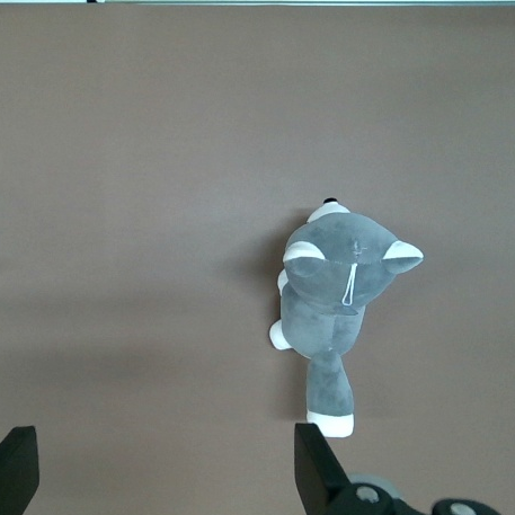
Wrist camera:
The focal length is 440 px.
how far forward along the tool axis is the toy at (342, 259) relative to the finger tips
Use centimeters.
Approx. 27.7 centimeters.
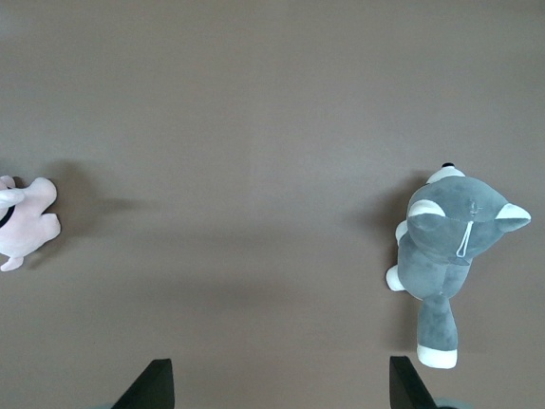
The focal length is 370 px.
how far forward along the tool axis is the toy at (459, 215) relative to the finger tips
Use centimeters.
Approx. 26.3 centimeters.
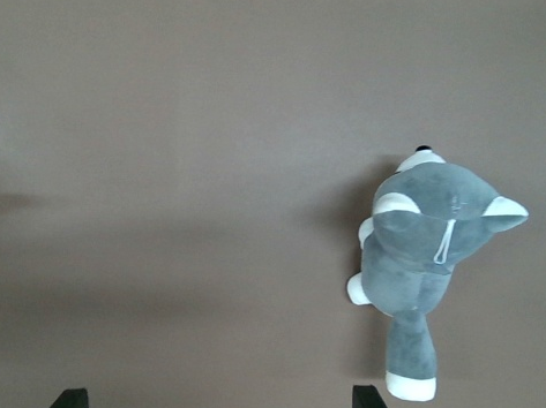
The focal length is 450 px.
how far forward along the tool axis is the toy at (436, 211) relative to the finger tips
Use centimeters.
Approx. 25.1 centimeters.
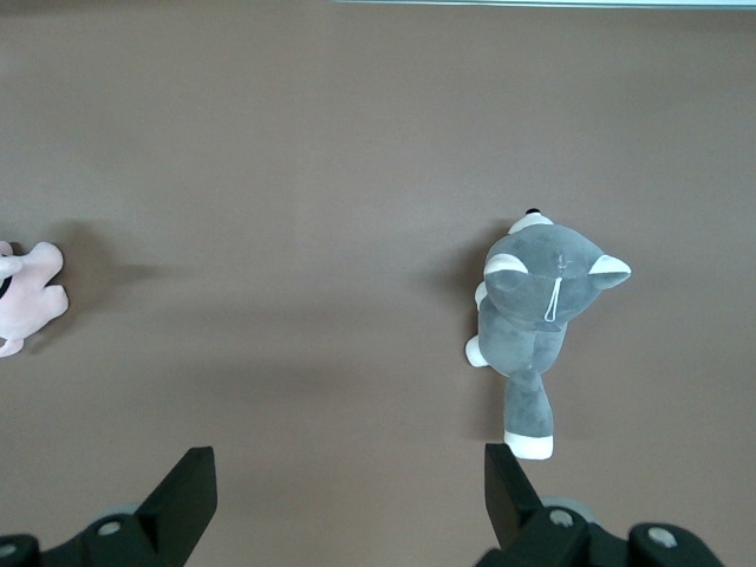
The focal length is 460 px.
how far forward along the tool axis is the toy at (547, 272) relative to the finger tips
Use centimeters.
Approx. 27.6 centimeters.
